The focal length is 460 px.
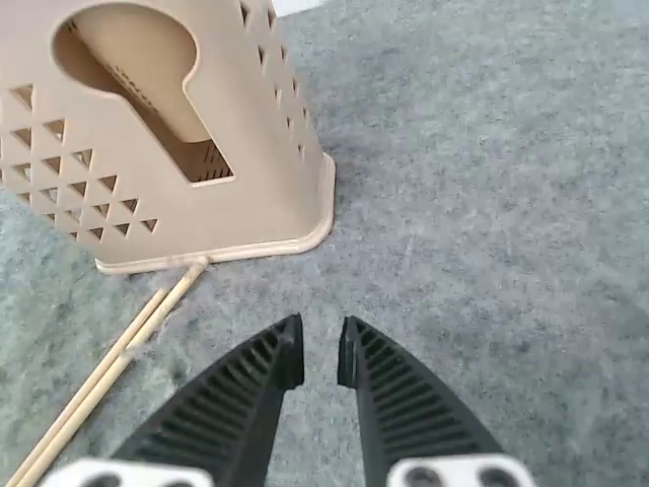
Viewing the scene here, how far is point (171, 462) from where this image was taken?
0.258 feet

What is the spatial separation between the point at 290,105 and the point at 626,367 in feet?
0.569

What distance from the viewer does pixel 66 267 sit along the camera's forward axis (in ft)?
0.901

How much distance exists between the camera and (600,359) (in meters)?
0.173

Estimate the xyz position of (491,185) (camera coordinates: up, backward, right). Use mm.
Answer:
(30, -232, 79)

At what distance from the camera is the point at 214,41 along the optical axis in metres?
0.151

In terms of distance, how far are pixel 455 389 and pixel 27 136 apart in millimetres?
205

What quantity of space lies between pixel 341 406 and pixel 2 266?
0.789 feet

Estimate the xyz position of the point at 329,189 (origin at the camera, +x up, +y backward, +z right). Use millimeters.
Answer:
(31, -255, -4)

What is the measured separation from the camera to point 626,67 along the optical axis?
25.4 cm

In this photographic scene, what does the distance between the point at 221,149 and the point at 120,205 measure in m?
0.073

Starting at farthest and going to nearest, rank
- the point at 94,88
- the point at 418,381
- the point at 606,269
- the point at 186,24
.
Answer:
the point at 606,269 → the point at 94,88 → the point at 186,24 → the point at 418,381

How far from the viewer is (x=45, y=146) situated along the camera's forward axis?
0.635 feet

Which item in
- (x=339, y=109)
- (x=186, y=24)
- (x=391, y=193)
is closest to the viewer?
(x=186, y=24)

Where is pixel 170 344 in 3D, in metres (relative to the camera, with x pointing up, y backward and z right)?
(-0.049, -0.224, -0.081)

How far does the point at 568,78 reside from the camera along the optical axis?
26.1 centimetres

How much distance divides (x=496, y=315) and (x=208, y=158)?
141mm

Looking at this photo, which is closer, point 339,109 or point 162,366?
point 162,366

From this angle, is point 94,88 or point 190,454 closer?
point 190,454

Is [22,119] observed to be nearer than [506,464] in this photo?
No

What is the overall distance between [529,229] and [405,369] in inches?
5.27

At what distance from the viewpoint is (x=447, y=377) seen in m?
0.184

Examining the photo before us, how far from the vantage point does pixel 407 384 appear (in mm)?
101
